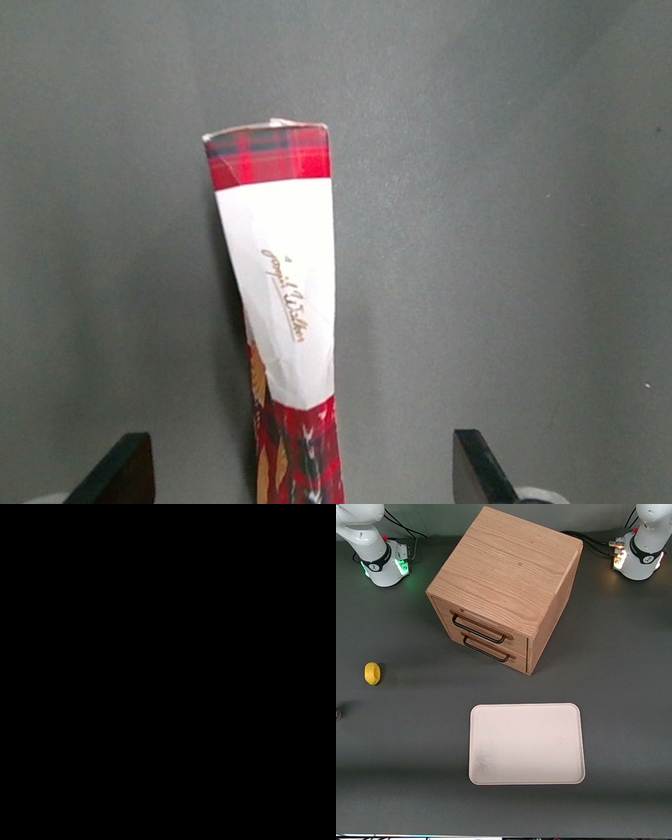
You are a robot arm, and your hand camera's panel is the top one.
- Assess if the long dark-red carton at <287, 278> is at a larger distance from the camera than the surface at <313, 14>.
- No
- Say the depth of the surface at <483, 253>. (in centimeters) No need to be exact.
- 28 centimeters
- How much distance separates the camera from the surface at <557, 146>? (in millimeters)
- 286 millimeters
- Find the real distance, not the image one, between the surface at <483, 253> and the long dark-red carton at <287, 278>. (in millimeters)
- 151 millimeters
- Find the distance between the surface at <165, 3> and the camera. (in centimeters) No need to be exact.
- 26 centimeters
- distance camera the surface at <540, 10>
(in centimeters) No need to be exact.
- 28 centimeters
